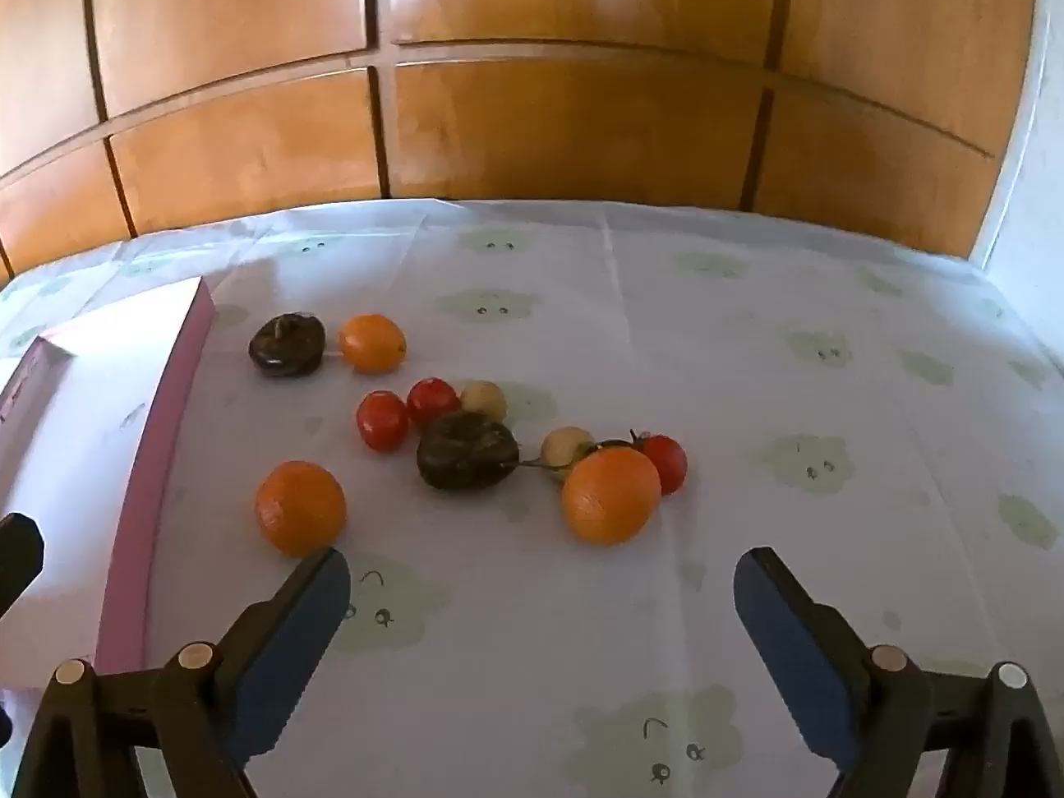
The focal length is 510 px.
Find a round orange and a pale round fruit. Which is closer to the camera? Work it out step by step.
Round orange: pixel (297, 500), depth: about 18.2 cm
Pale round fruit: pixel (567, 445), depth: about 22.7 cm
Comparison: 18.2 < 22.7
Closer to the camera: round orange
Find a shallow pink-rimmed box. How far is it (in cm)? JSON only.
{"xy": [106, 396], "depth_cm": 25.1}
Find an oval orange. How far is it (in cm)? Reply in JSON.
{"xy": [370, 340], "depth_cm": 26.7}
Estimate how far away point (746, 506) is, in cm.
22.7
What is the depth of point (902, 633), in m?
0.173
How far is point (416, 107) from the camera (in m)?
0.416
